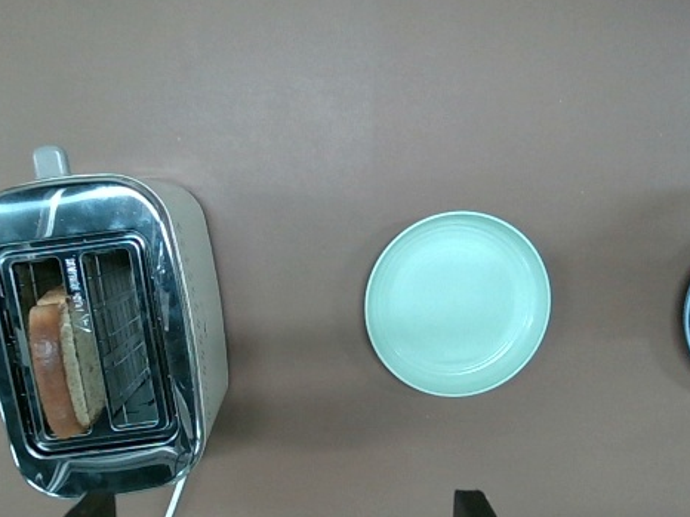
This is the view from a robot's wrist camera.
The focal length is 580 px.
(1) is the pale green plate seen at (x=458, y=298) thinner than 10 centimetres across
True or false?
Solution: false
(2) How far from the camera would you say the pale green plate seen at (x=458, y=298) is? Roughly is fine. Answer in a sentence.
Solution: In camera coordinates, the pale green plate seen at (x=458, y=298) has a depth of 62 centimetres.
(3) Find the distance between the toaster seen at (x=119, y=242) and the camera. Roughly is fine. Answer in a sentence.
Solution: The distance between the lens and the toaster seen at (x=119, y=242) is 42 centimetres.
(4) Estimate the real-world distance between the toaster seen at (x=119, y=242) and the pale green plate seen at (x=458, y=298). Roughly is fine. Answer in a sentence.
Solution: The actual distance between the toaster seen at (x=119, y=242) and the pale green plate seen at (x=458, y=298) is close to 36 centimetres.
